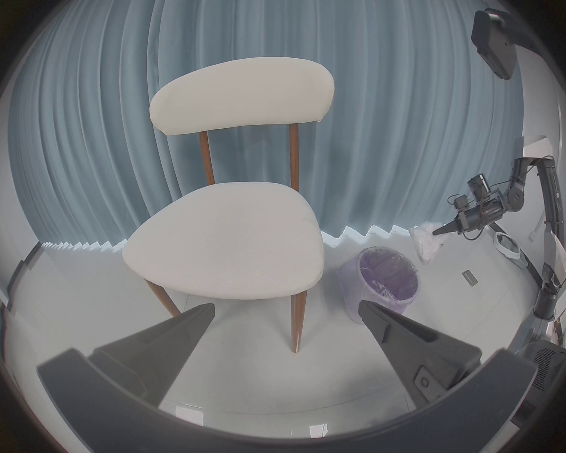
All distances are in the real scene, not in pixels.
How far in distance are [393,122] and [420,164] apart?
0.308m

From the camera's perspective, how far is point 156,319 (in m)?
0.504

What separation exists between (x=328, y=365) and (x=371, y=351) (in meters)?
0.169

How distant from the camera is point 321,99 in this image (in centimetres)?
28.2

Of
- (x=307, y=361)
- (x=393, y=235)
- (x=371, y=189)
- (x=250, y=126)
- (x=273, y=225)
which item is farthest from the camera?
(x=393, y=235)

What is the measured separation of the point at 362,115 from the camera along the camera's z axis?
495 mm

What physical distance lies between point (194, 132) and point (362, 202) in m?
0.844

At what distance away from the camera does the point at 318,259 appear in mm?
222

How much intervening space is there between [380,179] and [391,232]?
484 millimetres

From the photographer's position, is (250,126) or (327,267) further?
(327,267)

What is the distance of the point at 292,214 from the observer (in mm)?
310

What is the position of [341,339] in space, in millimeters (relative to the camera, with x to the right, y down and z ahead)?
(214, 412, 471)

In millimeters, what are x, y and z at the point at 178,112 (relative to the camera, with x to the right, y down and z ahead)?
(-266, -291, 294)

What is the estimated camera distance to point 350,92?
1.515ft

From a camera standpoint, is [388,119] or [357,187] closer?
[388,119]

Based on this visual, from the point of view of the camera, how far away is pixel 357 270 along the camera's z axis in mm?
433

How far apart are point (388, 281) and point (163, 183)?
1.052m

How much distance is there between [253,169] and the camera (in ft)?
2.142

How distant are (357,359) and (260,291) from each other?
0.518m

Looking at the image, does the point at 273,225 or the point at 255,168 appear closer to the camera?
the point at 273,225

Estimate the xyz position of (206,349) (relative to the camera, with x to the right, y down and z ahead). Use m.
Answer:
(-0.277, 0.443, 0.435)

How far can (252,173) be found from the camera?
2.210ft

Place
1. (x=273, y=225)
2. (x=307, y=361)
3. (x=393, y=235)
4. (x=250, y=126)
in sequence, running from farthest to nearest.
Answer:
1. (x=393, y=235)
2. (x=250, y=126)
3. (x=307, y=361)
4. (x=273, y=225)
